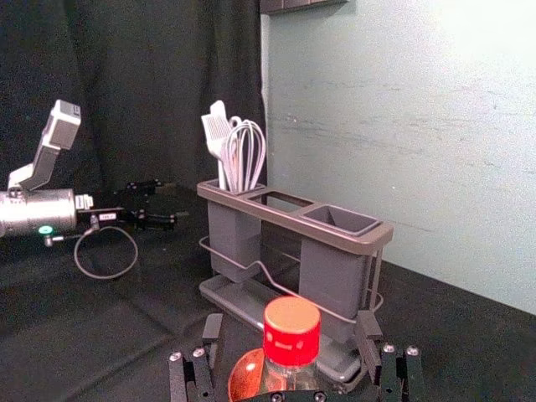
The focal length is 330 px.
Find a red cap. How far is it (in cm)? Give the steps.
Position in the image: (291, 317)
Endpoints: (290, 365), (292, 297)
Apparent size = √((292 - 290)² + (365 - 297)²) = 68 px
Actual size ≈ 3.3 cm
Depth = focal length × actual size / apparent size = 330 × 3.3 / 68 = 16.0 cm
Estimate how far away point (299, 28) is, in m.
0.886
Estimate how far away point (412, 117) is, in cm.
75.0
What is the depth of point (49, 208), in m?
0.416
